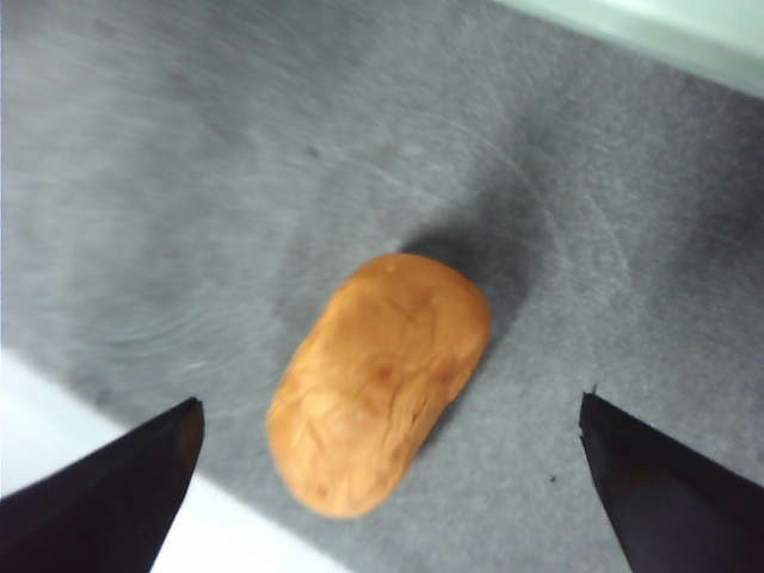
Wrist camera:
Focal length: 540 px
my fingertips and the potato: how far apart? 0.029 m.
